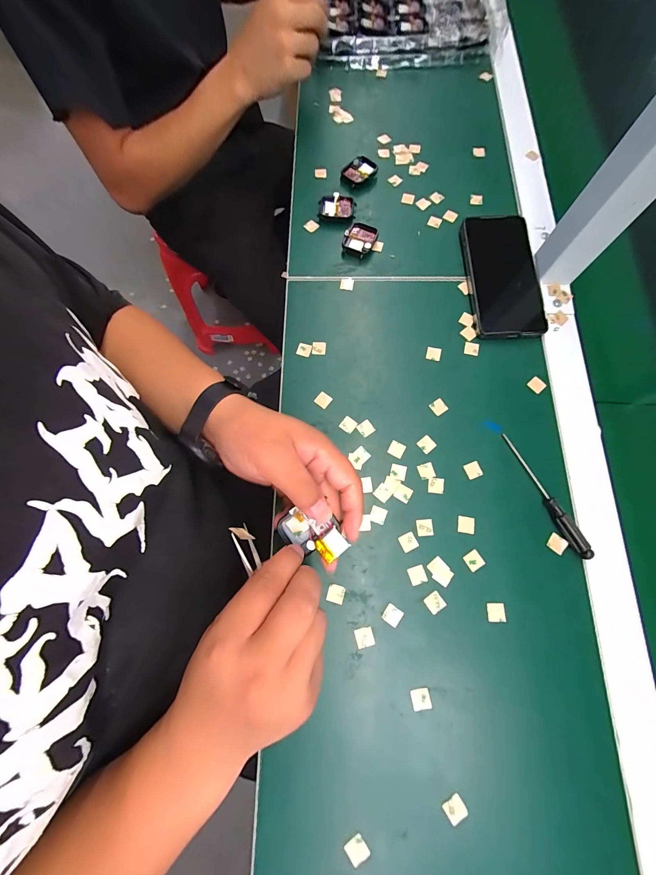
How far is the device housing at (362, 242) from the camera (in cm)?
40.0
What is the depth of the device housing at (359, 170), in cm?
43.1
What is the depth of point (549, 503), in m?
0.308
